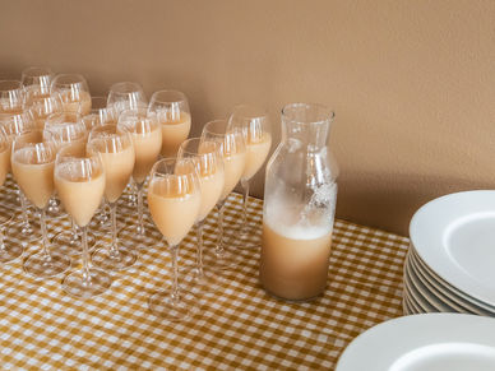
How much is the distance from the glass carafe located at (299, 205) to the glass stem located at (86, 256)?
0.30 m

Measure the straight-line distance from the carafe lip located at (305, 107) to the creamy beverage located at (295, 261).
0.22 m

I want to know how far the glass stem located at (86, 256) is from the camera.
1.41 m

